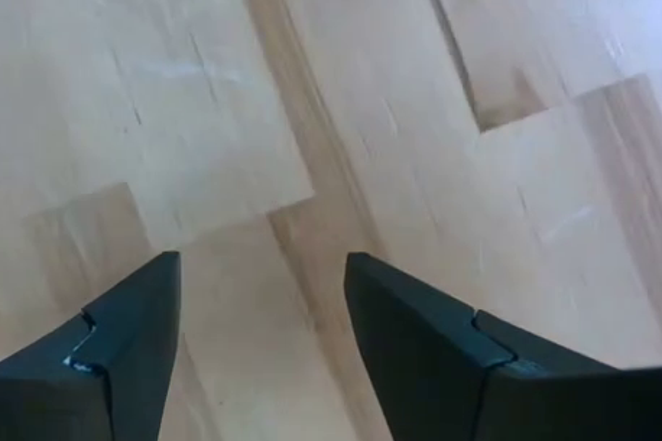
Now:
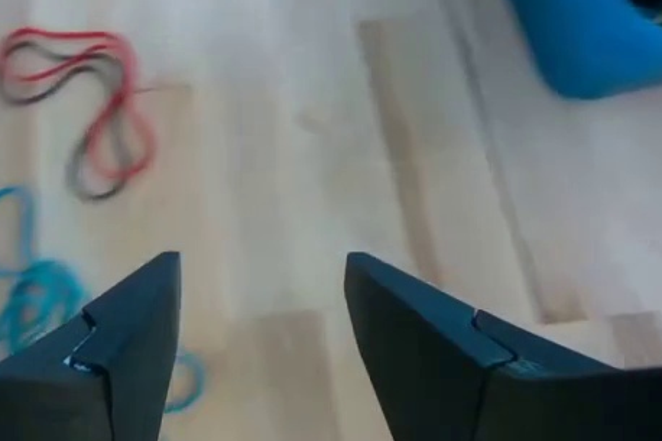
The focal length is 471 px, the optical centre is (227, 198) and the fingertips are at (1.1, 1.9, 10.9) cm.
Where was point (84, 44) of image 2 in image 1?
out of view
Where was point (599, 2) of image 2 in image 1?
out of view
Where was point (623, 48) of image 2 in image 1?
out of view
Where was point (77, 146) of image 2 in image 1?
out of view
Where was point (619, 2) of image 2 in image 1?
out of view
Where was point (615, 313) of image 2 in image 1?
[585, 90]
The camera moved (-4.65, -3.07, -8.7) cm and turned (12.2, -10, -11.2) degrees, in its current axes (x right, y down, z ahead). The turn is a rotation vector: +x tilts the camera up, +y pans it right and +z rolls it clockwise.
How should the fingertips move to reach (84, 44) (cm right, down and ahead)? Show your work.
In image 1: out of view, so can't triangulate
Estimated depth: about 26.4 cm
Right of the camera = (x - centre x) * depth / focal length = (84 - 227) * 26.4 / 471 = -8.0 cm
Down from the camera = (y - centre y) * depth / focal length = (44 - 198) * 26.4 / 471 = -8.6 cm
From the fingertips = (right, down, depth) - fingertips = (-8.0, -8.6, 26.4) - (1.1, 1.9, 10.9) = (-9.1, -10.5, 15.5) cm
Would the fingertips close on that exact spot? no
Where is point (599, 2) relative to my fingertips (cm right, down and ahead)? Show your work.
In image 1: out of view, so can't triangulate
Estimated depth: about 16.2 cm
Right of the camera: about 13.0 cm
Down from the camera: about -6.9 cm
From the fingertips = (right, down, depth) - fingertips = (13.0, -6.9, 16.2) - (1.1, 1.9, 10.9) = (11.9, -8.8, 5.3) cm
Would the fingertips close on that exact spot? no
